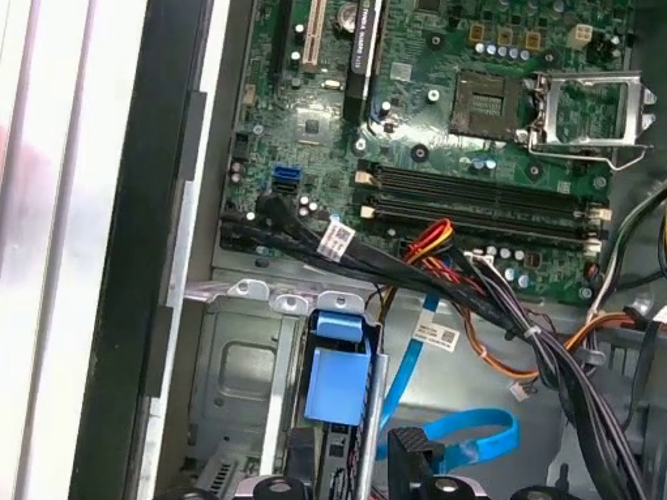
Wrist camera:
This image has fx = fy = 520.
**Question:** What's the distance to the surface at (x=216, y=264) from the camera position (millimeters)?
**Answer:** 339 mm.

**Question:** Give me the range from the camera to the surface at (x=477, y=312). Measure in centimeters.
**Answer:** 27.6 cm.

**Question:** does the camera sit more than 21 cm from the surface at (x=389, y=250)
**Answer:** Yes.

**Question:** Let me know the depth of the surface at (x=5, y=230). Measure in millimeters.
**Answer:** 346 mm.

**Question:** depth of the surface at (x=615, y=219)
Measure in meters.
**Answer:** 0.345 m.

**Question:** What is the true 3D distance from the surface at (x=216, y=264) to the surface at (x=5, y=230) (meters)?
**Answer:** 0.149 m.

